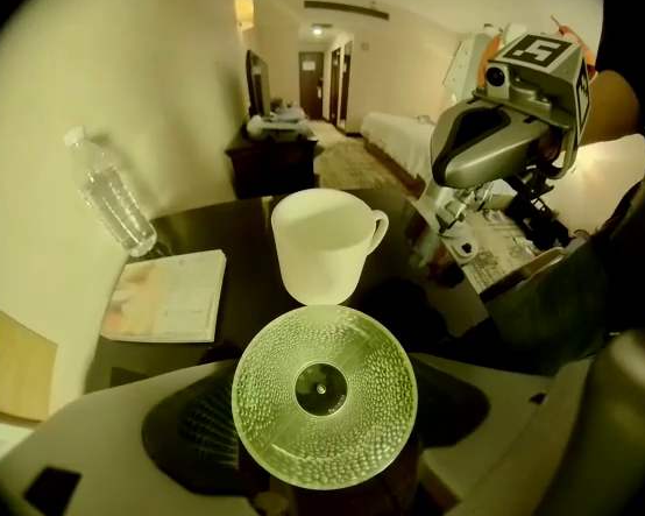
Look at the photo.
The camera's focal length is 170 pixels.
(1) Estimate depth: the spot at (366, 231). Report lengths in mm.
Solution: 132 mm
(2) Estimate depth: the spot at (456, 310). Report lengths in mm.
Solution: 180 mm
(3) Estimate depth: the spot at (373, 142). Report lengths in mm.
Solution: 2405 mm
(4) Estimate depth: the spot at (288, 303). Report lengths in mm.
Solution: 183 mm
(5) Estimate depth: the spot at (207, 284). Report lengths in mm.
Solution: 176 mm
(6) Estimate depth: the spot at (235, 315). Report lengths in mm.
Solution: 170 mm
